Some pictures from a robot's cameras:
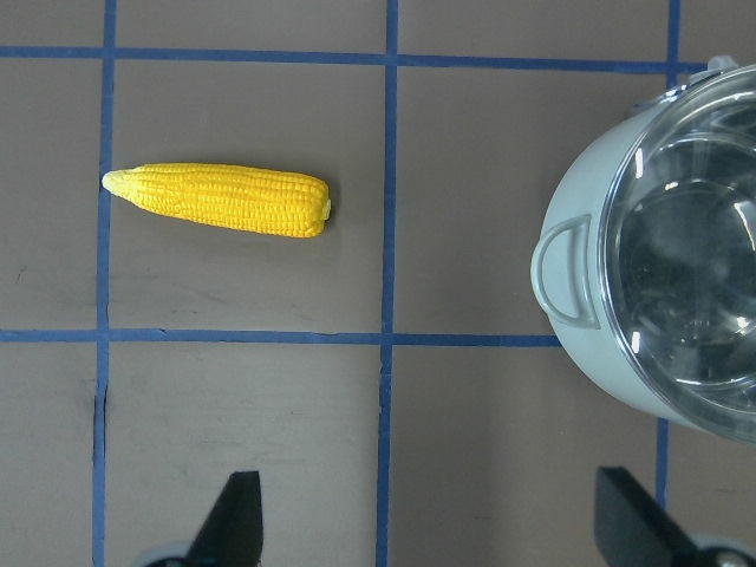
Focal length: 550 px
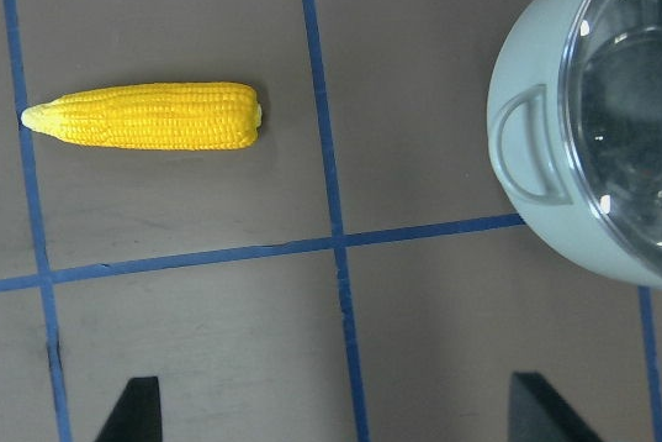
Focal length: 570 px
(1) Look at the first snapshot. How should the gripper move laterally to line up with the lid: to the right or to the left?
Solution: right
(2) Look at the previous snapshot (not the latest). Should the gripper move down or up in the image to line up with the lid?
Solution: up
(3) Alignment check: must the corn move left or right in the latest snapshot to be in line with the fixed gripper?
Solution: right
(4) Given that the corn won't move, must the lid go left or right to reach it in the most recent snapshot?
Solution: left
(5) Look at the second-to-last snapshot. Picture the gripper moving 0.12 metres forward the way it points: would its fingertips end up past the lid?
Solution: no
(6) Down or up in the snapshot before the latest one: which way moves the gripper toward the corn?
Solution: up
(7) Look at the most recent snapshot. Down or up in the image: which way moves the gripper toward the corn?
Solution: up
